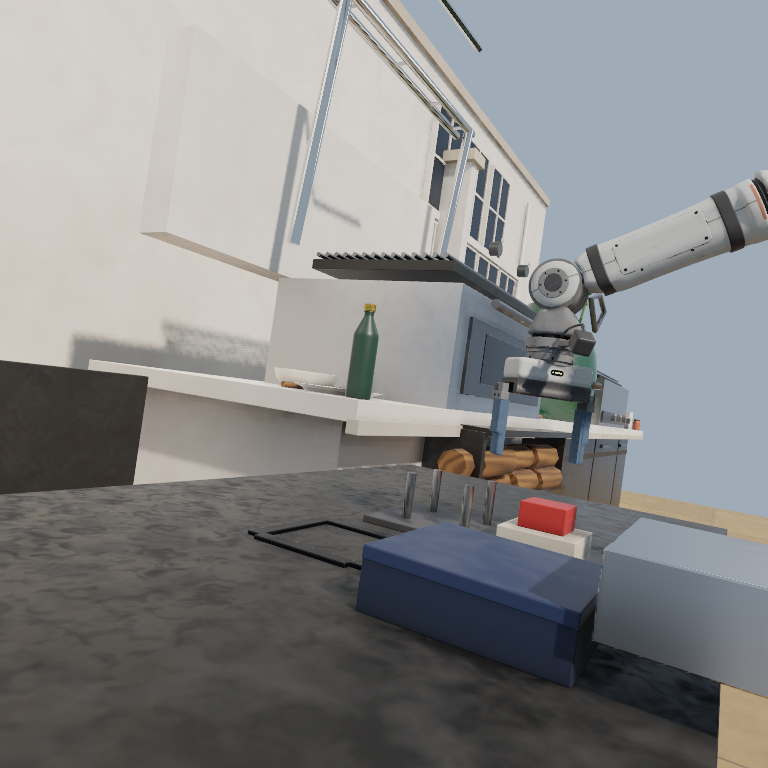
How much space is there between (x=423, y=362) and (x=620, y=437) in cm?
352.0

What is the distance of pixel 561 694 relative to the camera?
45.2cm

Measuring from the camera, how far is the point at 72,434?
151.6 cm

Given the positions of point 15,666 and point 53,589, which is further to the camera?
point 53,589

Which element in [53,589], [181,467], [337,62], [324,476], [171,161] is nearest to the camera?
[53,589]

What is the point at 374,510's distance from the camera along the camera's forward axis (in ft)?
3.450

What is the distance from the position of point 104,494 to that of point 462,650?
24.32 inches

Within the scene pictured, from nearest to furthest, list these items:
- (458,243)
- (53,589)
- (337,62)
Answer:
(53,589) → (337,62) → (458,243)

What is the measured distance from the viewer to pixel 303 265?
277.9cm

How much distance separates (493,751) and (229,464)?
63.36 inches

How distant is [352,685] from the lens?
422 mm

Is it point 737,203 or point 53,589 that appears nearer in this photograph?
point 53,589

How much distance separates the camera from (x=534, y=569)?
567 mm

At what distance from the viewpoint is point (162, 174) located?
215.2 centimetres

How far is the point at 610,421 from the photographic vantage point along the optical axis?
544.0 centimetres

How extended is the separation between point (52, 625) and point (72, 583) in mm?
91

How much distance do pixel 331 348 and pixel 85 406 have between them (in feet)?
3.253

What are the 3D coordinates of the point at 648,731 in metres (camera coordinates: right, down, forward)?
(0.183, 0.240, 0.415)

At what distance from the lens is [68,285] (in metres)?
3.273

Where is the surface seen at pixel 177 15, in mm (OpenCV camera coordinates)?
(-1261, -2250, 3669)

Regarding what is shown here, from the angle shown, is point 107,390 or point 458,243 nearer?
point 107,390

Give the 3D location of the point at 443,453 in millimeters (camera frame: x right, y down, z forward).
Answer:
(200, 233, 2018)

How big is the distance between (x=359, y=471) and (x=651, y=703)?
1098 millimetres
